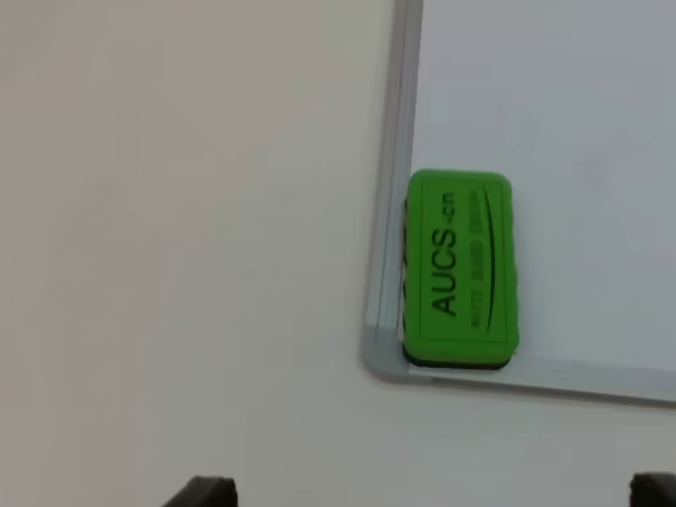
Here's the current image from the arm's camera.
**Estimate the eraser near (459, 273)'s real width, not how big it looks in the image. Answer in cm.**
~5.9 cm

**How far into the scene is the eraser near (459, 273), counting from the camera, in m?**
~0.403 m

